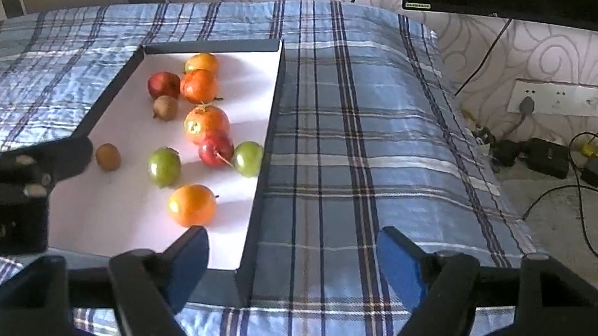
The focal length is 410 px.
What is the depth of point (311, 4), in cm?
60.0
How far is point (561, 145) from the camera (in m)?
0.865
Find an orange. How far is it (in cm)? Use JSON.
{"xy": [192, 204], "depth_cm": 27.4}
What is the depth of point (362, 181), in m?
0.321
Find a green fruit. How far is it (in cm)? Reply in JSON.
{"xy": [164, 164], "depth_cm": 31.3}
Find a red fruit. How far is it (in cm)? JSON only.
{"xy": [217, 149], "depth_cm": 32.2}
